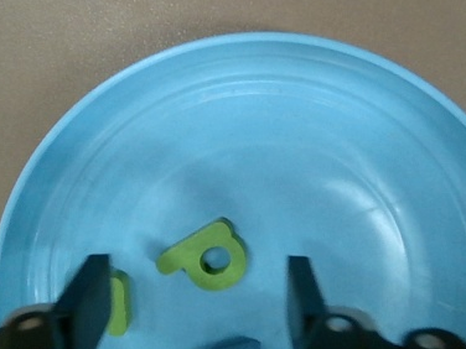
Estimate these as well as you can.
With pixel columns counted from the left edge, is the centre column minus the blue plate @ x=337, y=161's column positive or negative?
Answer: negative
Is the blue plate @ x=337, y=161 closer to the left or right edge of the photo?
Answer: right
